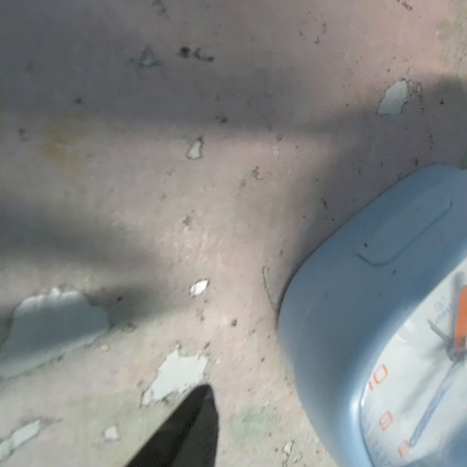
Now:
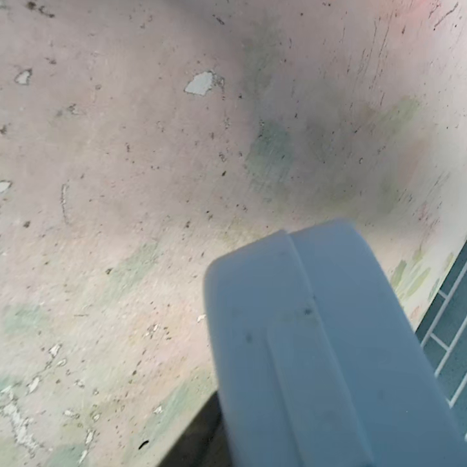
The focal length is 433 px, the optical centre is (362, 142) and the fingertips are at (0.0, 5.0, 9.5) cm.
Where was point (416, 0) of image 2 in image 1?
out of view
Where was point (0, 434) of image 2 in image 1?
out of view
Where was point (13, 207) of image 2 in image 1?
[216, 307]
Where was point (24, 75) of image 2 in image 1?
[195, 147]
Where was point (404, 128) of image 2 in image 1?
out of view
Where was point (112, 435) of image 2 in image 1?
out of view
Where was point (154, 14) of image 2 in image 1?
[328, 20]
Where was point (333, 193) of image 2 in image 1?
out of view
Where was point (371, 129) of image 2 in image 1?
out of view
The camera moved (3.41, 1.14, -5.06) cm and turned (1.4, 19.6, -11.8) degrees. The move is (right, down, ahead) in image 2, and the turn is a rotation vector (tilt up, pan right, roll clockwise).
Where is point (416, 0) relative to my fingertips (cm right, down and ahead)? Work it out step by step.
Same point in image 1: out of view, so can't triangulate
Estimated depth: about 26.8 cm
Right of the camera: about 3.3 cm
Down from the camera: about -8.3 cm
From the fingertips = (right, down, depth) - fingertips = (3.3, -8.3, 26.8) - (0.0, 5.0, 9.5) = (3.3, -13.3, 17.3) cm
Between the fingers? no
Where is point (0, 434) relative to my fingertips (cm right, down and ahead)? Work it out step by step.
Same point in image 1: out of view, so can't triangulate
Estimated depth: about 18.4 cm
Right of the camera: about -15.5 cm
Down from the camera: about 11.6 cm
From the fingertips = (right, down, depth) - fingertips = (-15.5, 11.6, 18.4) - (0.0, 5.0, 9.5) = (-15.5, 6.6, 8.9) cm
Between the fingers? no
